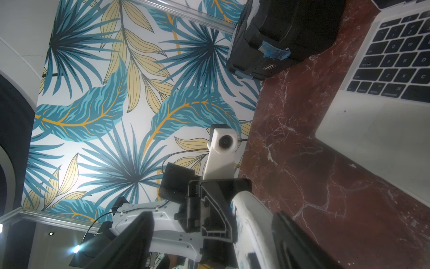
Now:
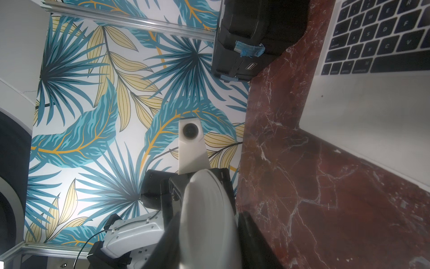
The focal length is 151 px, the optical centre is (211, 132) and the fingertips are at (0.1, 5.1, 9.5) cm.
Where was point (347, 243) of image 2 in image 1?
[350, 249]
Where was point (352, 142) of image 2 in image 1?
[370, 160]
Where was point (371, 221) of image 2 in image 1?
[379, 233]
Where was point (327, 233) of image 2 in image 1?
[331, 238]
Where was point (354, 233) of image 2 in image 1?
[359, 241]
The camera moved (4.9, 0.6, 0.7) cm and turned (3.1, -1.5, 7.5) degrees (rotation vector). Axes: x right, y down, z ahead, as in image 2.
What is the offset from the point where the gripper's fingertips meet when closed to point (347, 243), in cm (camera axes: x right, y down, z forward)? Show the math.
Same point in image 1: (350, 249)
Lens distortion: small
Corrected for the turn = (350, 249) rotated by (-3.1, 1.5, -7.5) degrees = (379, 245)
Parallax in x = 379 - 347 = 32 px
Pixels from centre = 379 - 211 = 168 px
Depth = (focal length * move right - pixels from centre * move ahead) / parallax = (151 * 4.9 - 168 * 0.7) / 32 = (739.9 - 117.6) / 32 = 622.3 / 32 = 19.4 cm
Right of the camera ≈ 17.5 cm
Down from the camera ≈ 13.4 cm
Offset = (right, down, depth) - fingertips = (17.5, 13.4, 19.4) - (0.1, 5.1, 9.5) = (17.4, 8.3, 9.9) cm
If I closed now, would that point be between the fingertips? no
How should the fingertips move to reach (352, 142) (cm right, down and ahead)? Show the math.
Same point in image 1: (370, 160)
Lens distortion: small
Corrected for the turn = (370, 160) rotated by (-3.1, 1.5, -7.5) degrees = (383, 147)
Parallax in x = 383 - 352 = 31 px
Pixels from centre = 383 - 211 = 172 px
Depth = (focal length * move right - pixels from centre * move ahead) / parallax = (151 * 4.9 - 172 * 0.7) / 31 = (739.9 - 120.4) / 31 = 619.5 / 31 = 20.0 cm
Right of the camera = (x - centre x) * depth / focal length = (352 - 211) * 20.0 / 151 = 18.7 cm
Down from the camera = (y - centre y) * depth / focal length = (142 - 132) * 20.0 / 151 = 1.3 cm
Offset = (right, down, depth) - fingertips = (18.7, 1.3, 20.0) - (0.1, 5.1, 9.5) = (18.6, -3.8, 10.5) cm
If I closed now, would that point be between the fingertips? no
